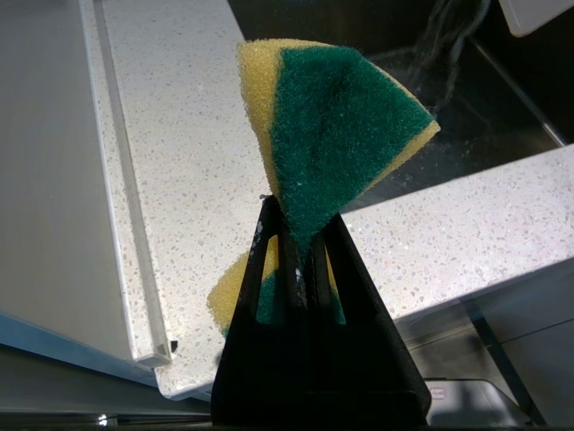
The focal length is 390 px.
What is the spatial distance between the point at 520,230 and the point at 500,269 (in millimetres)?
44

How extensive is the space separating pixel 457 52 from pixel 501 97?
0.133 meters

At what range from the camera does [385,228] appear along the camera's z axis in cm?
34.5

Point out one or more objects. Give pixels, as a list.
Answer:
- yellow-and-green scouring sponge [333,132]

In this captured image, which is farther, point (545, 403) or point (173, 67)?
point (545, 403)

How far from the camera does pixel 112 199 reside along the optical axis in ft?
1.002

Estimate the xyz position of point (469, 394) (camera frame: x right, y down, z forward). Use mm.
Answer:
(399, 392, 867)

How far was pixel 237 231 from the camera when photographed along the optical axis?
13.46 inches

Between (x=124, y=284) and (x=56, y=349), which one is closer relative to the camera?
(x=56, y=349)

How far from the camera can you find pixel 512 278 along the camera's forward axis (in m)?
0.329

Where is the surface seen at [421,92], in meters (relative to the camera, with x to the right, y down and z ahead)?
(0.247, -0.227, 0.733)

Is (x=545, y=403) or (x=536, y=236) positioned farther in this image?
(x=545, y=403)

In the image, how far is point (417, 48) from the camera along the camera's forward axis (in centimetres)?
77.9

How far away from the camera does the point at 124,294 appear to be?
0.876ft

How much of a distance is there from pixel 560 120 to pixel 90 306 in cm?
76.5

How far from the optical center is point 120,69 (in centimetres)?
43.6

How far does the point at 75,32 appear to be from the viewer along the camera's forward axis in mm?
381

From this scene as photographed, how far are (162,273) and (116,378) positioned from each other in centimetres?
9.3
